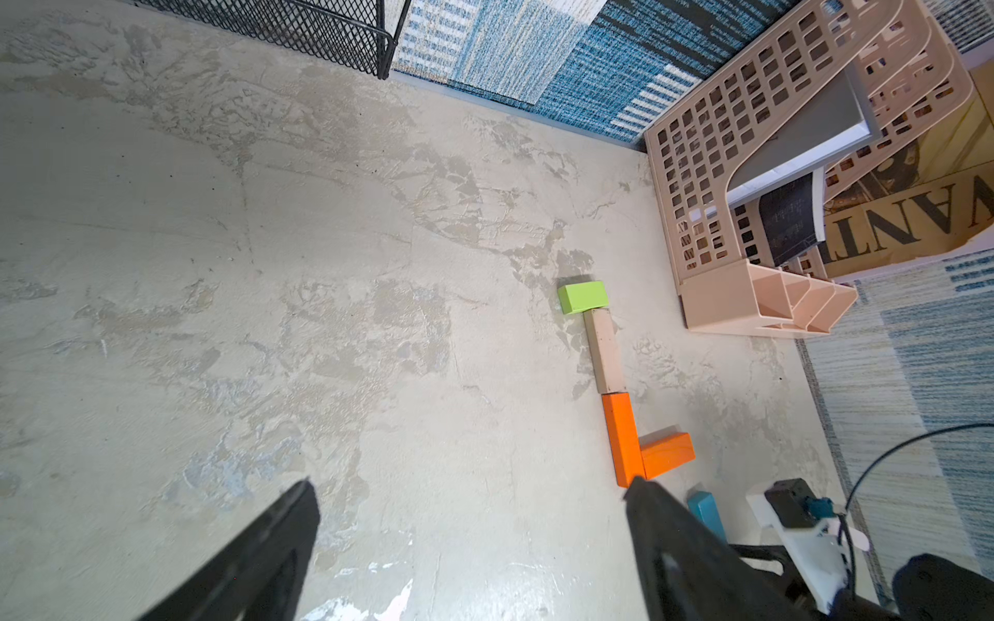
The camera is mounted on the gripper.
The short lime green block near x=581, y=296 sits 32.3 centimetres from the gripper's fingertips.
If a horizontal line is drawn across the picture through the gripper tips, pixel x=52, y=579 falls below it.
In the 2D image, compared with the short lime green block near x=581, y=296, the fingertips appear lower.
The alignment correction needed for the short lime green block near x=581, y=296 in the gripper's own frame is 10.8 centimetres right and 8.4 centimetres down.
